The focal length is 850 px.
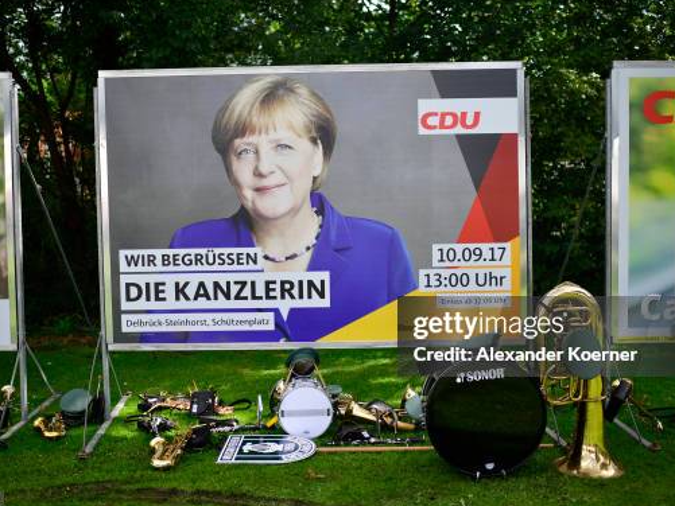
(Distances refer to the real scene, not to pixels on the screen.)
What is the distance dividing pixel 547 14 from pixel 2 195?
29.2 ft

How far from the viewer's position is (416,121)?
7.37 metres

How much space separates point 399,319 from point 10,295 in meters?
3.47

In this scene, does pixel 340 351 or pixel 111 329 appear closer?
pixel 111 329

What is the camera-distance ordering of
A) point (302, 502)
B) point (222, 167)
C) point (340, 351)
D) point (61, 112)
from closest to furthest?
point (302, 502) < point (222, 167) < point (340, 351) < point (61, 112)

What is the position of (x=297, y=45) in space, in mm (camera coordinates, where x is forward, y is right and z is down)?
(13141, -626, -3225)

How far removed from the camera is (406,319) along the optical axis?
25.0ft

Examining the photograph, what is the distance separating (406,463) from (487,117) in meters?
2.99

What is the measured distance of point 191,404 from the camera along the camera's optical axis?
313 inches

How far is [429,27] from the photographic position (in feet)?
41.6

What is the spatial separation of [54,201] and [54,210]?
0.16 m

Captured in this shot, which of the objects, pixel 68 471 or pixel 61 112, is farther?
pixel 61 112

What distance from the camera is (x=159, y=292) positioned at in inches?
296

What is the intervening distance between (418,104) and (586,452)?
316 cm

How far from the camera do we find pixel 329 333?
7.59 meters

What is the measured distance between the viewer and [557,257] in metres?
12.6

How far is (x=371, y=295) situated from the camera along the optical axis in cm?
758

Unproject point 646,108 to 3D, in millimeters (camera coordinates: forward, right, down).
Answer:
(7138, 2577, -1210)

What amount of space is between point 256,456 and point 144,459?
36.3 inches

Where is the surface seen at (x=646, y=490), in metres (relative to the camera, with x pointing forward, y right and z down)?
(6.11, 2.20, 1.69)

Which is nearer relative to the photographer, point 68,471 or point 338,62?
point 68,471

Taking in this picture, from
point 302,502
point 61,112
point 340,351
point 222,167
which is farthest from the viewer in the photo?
point 61,112

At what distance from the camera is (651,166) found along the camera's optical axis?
7.18m
